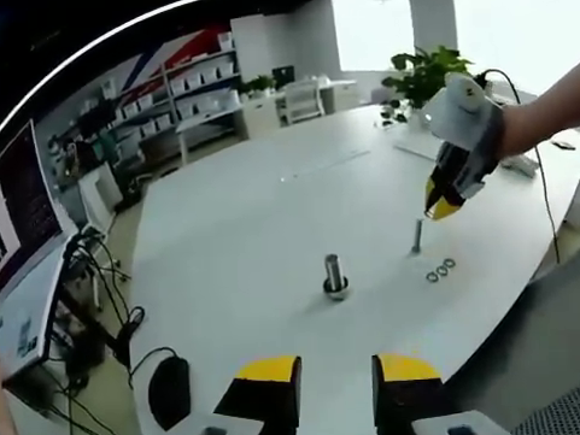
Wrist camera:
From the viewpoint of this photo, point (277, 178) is 721 mm away.
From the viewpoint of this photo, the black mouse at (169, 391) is 246 mm away.
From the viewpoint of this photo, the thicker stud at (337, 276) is 322 mm away.
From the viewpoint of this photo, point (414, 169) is 608 mm away.
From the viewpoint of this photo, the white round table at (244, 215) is 598 mm away.
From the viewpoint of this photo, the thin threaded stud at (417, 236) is 354 mm away.
